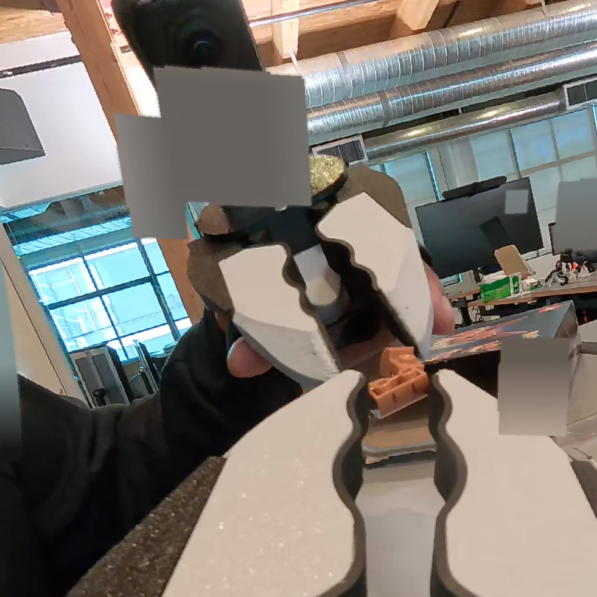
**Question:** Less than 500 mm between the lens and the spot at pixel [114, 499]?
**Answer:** yes

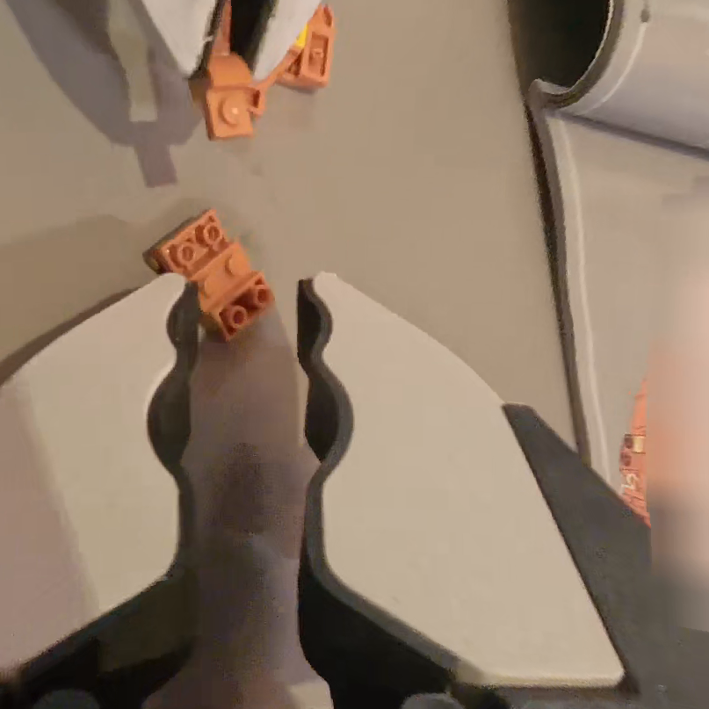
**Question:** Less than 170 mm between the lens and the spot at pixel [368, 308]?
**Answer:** yes

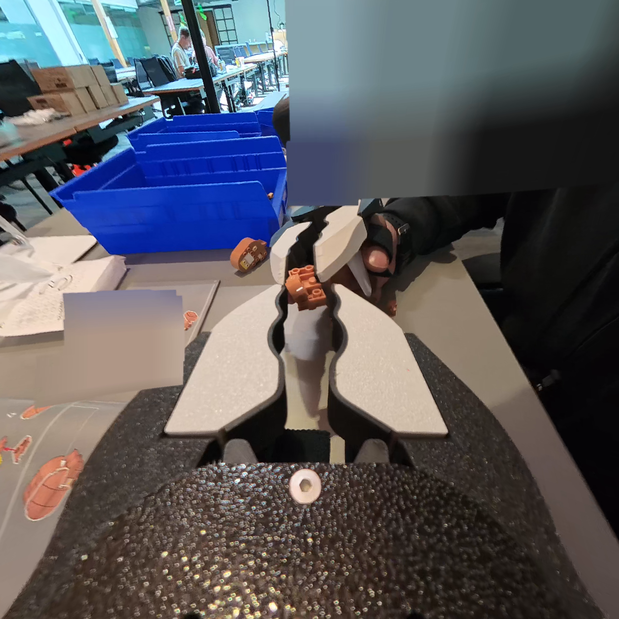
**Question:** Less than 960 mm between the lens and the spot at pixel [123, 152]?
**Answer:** yes

